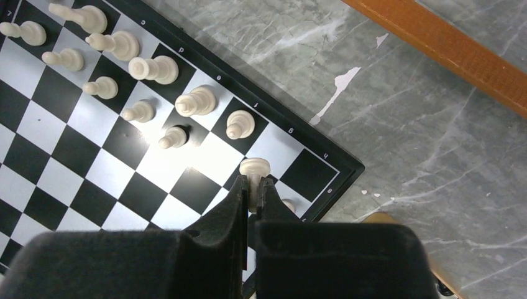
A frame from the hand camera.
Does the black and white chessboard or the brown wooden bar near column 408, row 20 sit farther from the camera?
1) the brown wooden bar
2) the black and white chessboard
2
